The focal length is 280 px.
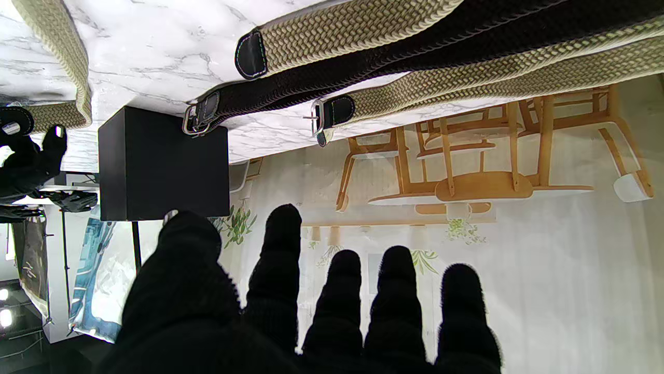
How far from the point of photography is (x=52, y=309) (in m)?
2.425

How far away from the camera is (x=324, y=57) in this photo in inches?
7.85

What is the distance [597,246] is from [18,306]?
20.621 feet

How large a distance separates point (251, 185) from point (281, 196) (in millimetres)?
149

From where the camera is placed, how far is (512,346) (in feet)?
1.728

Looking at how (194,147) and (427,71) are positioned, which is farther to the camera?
(194,147)

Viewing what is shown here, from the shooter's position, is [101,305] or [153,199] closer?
[153,199]

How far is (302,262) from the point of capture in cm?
76.2

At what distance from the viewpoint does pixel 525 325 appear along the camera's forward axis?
0.522 meters

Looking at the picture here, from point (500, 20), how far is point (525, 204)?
49.3 centimetres

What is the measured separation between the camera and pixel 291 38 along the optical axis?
0.200m

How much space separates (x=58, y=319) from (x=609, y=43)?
3.647 metres

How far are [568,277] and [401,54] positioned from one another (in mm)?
546

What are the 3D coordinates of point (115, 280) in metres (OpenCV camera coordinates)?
(-1.455, 0.565, 1.943)

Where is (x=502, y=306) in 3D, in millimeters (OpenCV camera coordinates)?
(340, 206, 541)

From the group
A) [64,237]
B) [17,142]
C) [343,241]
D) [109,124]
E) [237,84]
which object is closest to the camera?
[237,84]

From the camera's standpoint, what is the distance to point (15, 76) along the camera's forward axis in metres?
0.266

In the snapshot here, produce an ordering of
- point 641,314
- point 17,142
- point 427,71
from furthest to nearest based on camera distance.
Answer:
point 641,314, point 17,142, point 427,71

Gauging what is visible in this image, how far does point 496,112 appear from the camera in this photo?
58.0cm

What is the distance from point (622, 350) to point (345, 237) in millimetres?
534

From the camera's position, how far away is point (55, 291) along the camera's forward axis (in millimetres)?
2411

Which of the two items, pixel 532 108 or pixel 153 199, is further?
pixel 532 108

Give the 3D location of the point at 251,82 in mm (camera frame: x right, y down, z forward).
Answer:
(-77, -121, 294)
